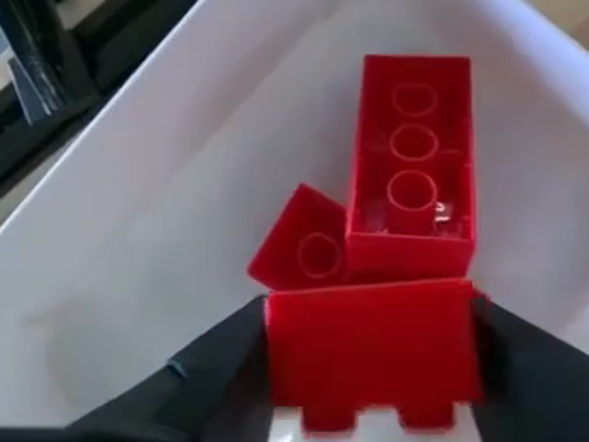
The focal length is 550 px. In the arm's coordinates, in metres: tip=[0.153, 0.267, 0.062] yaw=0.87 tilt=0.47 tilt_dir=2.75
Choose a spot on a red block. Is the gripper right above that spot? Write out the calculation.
Red block: pixel (412, 234)
Where the gripper would land: (377, 323)
Gap right in the image ≈ 0.007 m
Gap up in the image ≈ 0.019 m
Image right, in the arm's axes = (cos(yaw), sin(yaw)) = (cos(0.87), sin(0.87)) = (0.645, 0.764)
Image up, in the arm's axes = (-sin(yaw), cos(yaw)) = (-0.764, 0.645)
Move = gap right × image right + gap up × image up = 0.007 × (0.645, 0.764) + 0.019 × (-0.764, 0.645) = (-0.010, 0.018) m
Target = tip + move = (0.153, 0.267) + (-0.010, 0.018) = (0.143, 0.285) m
Length of the move = √((-0.010)² + 0.018²) = 0.021 m
Lined up (within 0.02 m)? 0.021 ≥ 0.02, so no
